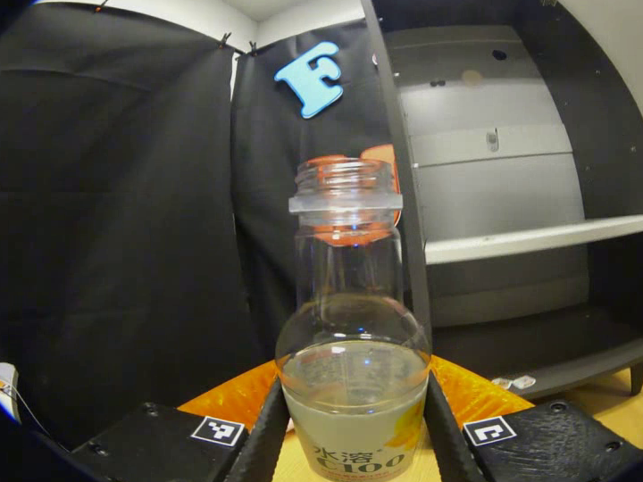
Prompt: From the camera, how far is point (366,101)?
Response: approximately 74.9 centimetres

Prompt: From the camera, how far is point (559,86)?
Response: approximately 31.6 centimetres

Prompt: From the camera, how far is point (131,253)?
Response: approximately 63.1 centimetres

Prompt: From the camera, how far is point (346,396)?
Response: approximately 8.8 centimetres

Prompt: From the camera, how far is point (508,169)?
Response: approximately 42.0 centimetres

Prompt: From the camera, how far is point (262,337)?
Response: approximately 84.5 centimetres

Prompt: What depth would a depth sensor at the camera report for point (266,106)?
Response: approximately 87.6 centimetres

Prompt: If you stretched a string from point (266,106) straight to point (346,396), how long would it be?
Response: approximately 100.8 centimetres

